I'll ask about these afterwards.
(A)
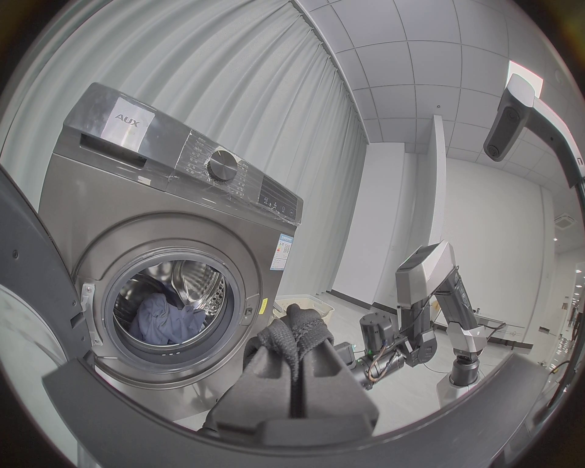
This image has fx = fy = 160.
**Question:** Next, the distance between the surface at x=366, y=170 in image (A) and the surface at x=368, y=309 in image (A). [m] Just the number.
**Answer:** 2.40

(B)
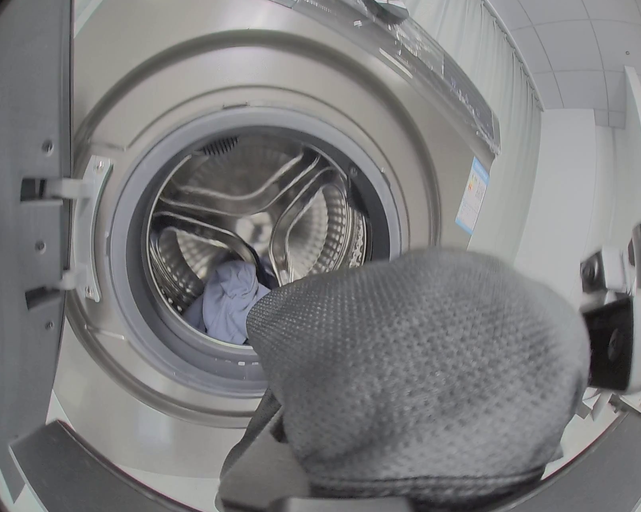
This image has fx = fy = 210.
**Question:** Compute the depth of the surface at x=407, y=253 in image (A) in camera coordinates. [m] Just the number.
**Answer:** 2.21

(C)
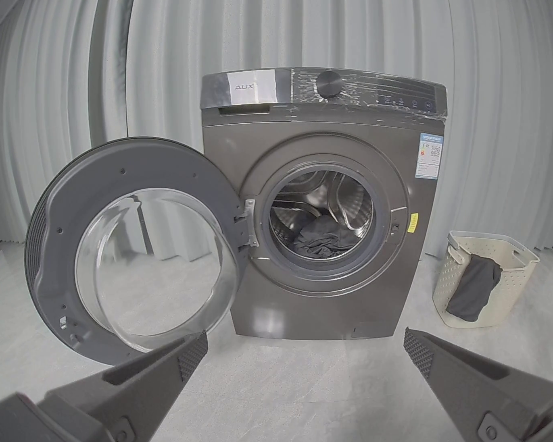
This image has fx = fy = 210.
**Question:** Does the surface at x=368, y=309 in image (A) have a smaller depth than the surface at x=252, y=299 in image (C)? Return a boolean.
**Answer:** False

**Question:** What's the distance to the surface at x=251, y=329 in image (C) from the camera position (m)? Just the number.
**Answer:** 0.69

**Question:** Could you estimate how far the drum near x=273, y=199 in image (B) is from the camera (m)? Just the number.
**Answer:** 0.44

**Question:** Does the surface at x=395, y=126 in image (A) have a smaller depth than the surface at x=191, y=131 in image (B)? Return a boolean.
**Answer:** False

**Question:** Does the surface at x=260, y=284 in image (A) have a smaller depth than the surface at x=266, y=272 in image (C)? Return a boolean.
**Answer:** True

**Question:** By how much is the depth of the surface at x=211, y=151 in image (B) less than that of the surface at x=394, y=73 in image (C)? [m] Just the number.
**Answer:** 0.60

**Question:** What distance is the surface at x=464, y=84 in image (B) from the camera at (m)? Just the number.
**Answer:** 0.20

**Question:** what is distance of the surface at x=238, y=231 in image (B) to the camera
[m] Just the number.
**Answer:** 0.44

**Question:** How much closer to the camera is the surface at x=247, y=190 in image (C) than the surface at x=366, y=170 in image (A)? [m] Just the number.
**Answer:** 2.11

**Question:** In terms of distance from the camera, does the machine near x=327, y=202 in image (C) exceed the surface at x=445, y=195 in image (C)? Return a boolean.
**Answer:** False

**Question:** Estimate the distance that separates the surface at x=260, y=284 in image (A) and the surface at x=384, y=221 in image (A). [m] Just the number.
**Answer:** 2.50

